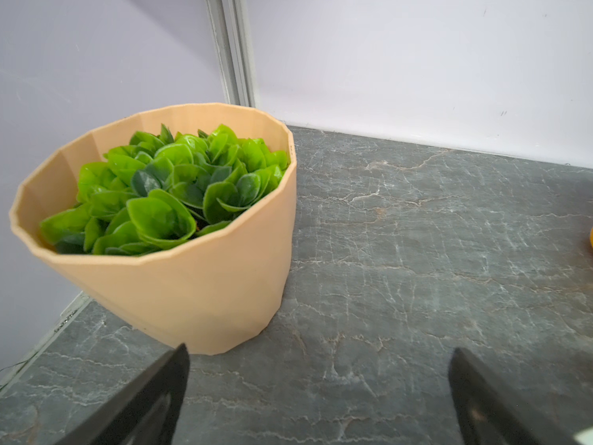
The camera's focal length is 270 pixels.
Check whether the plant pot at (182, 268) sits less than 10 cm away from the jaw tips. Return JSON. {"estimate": true}
